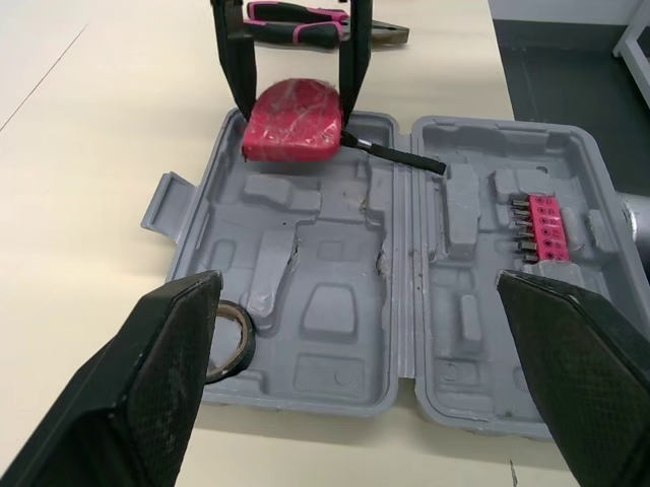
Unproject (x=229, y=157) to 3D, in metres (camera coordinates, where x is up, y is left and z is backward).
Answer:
(0.058, 0.065, -0.269)

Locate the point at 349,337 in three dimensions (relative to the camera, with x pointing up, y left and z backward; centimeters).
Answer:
(-4.7, -1.2, -20.4)

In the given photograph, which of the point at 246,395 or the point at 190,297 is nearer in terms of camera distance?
the point at 190,297

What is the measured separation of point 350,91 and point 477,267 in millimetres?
124

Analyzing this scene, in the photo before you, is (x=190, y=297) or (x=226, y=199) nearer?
(x=190, y=297)

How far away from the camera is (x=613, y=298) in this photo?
8.37 inches

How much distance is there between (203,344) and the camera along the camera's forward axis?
87 mm

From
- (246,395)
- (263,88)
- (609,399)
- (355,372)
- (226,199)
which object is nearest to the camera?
(609,399)

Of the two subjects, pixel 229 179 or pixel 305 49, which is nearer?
pixel 229 179

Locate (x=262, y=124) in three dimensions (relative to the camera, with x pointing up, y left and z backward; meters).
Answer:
(0.073, 0.039, -0.242)

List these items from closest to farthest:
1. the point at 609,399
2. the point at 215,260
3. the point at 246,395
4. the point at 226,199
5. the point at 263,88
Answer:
the point at 609,399 → the point at 246,395 → the point at 215,260 → the point at 226,199 → the point at 263,88

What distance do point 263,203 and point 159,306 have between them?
17.6cm

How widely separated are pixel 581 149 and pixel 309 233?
184 millimetres

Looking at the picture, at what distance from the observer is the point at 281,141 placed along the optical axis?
0.235 metres

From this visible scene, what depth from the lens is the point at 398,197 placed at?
0.236 m

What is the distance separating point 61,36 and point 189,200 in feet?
0.923

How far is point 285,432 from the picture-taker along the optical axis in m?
0.186

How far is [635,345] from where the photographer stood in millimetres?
62

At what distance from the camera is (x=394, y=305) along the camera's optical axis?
197mm

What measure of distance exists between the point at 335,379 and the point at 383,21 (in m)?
0.344

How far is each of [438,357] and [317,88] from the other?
175 millimetres

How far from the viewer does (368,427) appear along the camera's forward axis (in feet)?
0.615

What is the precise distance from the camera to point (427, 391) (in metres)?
0.173
